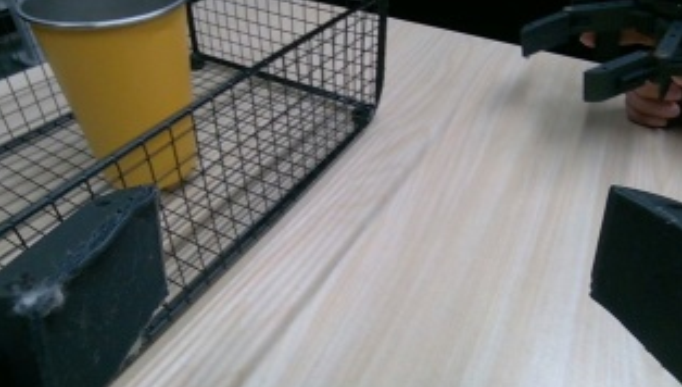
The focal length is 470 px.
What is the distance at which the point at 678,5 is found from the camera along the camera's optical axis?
0.315 meters

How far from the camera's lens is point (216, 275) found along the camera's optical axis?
260 mm

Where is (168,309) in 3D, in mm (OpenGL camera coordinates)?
(-86, -58, -236)

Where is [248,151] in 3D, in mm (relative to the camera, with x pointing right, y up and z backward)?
(-69, 32, -351)

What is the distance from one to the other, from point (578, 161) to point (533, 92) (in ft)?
0.352

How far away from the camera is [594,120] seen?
39.6cm

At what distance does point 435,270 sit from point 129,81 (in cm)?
19.4

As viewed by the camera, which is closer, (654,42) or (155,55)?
(155,55)

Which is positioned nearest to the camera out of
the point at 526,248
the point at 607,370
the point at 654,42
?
the point at 607,370

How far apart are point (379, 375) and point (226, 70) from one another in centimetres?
32.9

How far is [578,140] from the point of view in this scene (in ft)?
1.223

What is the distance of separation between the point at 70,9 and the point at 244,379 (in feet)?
0.760

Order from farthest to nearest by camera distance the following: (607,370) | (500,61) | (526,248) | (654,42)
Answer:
1. (500,61)
2. (654,42)
3. (526,248)
4. (607,370)

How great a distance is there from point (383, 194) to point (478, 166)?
79 mm

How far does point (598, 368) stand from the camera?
22.5 cm

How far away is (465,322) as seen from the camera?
0.242 metres

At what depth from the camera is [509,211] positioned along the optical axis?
1.006 feet

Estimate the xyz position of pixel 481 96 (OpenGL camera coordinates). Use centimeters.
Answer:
(12.7, 8.8, -42.4)

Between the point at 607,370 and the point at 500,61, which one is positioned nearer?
the point at 607,370

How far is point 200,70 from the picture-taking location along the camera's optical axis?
448 millimetres

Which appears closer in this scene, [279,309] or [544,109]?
[279,309]

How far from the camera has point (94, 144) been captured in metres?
0.271

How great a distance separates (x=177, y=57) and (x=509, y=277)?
22.1cm
